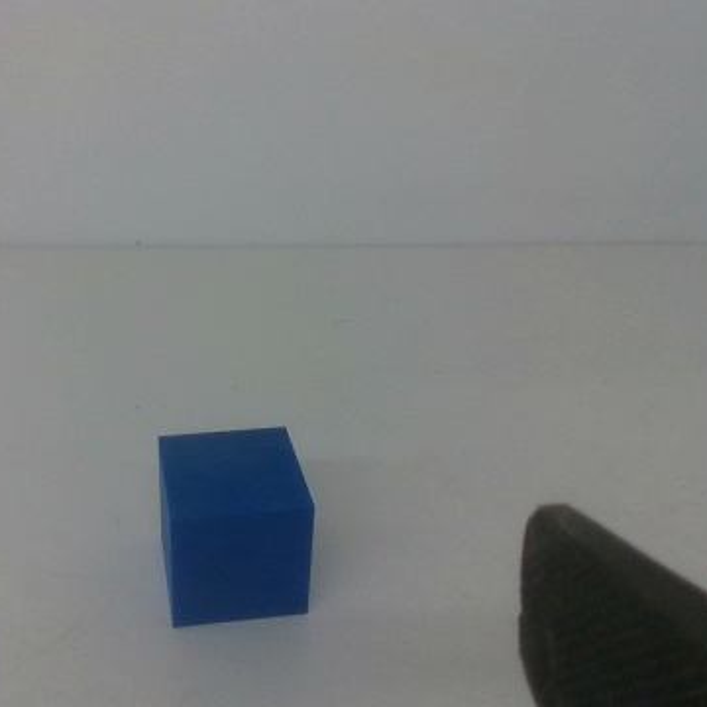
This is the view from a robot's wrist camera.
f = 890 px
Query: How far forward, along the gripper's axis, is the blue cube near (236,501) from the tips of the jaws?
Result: about 17.2cm
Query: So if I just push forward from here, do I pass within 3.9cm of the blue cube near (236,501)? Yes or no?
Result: no
